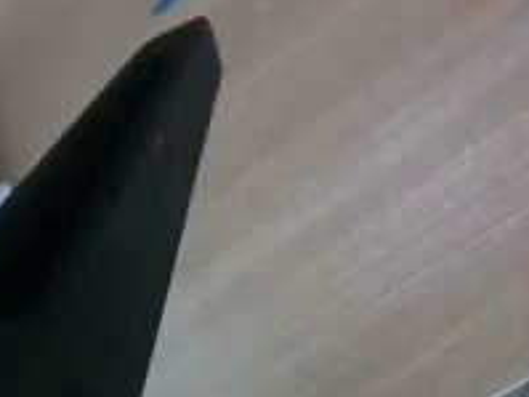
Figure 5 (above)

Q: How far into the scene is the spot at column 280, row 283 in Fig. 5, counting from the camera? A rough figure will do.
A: 50 cm
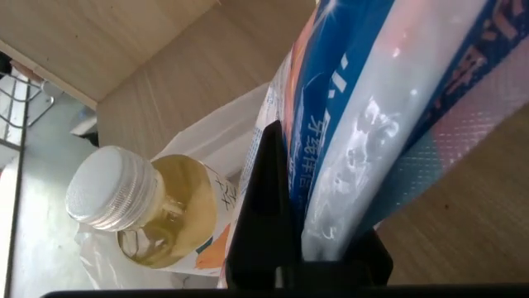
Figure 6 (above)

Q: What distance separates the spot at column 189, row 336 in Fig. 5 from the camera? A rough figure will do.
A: 56 cm
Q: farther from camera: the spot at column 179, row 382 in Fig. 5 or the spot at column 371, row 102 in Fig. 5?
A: the spot at column 179, row 382 in Fig. 5
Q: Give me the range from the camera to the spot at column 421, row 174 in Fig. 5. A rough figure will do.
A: 43 cm
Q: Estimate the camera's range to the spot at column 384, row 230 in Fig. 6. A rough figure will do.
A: 25 cm
